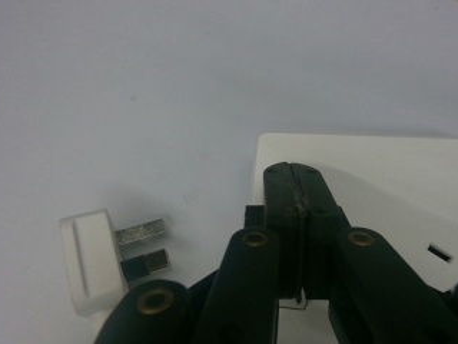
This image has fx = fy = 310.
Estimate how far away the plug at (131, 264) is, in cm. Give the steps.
Actual size ≈ 3.6 cm
Opposite edges: (69, 275), (166, 259)
Size in the image = √((166 - 69)² + (275 - 259)²) = 98 px
Depth = focal length · actual size / size in the image = 310 · 3.6 / 98 = 11.4 cm
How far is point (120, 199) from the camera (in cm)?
15.1
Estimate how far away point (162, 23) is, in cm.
17.5
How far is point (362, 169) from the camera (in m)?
0.11
